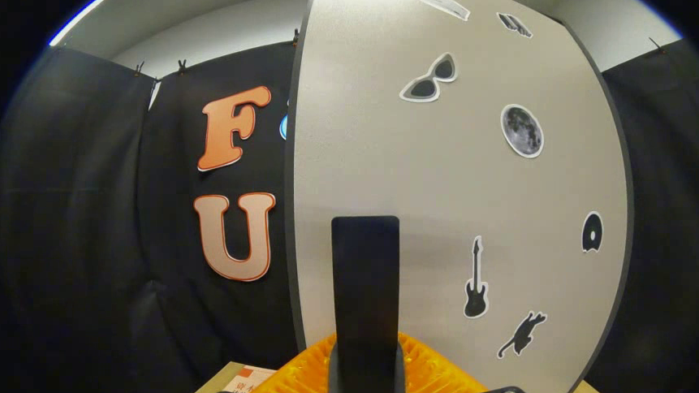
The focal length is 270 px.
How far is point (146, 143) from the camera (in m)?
0.71
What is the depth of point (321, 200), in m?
0.15
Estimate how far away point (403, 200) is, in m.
0.15
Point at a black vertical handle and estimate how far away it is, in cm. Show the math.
Position in the image: (363, 348)
Edges: (335, 316), (398, 316)
Size in the image = 398 - 335 = 63 px
Actual size: about 3.1 cm
Depth = focal length * actual size / size in the image = 270 * 3.1 / 63 = 13.3 cm
